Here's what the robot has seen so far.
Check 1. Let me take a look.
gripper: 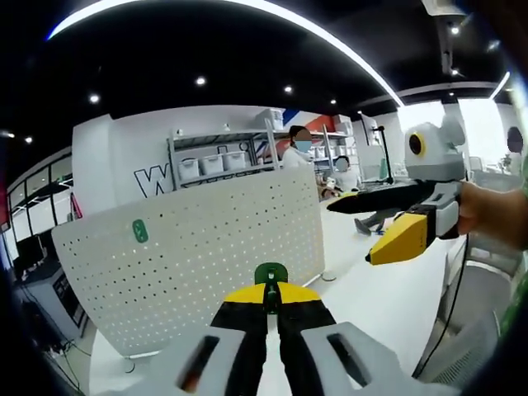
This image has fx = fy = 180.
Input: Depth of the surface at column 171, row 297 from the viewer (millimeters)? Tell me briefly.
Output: Around 291mm.
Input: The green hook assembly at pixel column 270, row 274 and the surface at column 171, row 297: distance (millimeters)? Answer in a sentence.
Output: They're about 308mm apart.
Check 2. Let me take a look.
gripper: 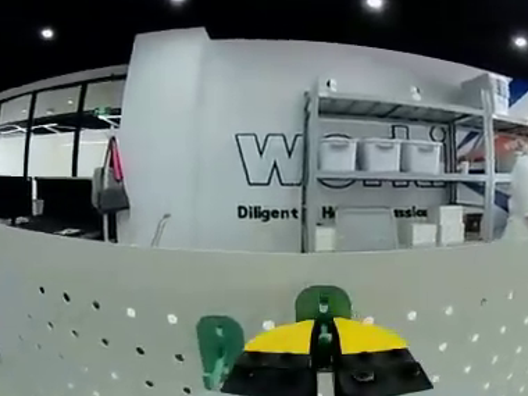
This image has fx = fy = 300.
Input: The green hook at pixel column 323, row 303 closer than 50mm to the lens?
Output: No
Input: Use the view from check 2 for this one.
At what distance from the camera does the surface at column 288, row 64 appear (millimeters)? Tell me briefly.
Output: 2526mm, roughly.
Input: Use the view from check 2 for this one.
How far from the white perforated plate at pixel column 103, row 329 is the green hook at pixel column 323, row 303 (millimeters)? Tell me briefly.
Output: approx 133mm
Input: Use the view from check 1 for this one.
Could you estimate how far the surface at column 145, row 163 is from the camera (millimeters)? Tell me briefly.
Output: Roughly 2094mm.
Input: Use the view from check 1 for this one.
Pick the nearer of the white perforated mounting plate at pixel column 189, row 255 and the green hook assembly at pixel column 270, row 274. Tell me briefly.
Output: The green hook assembly, it seems.
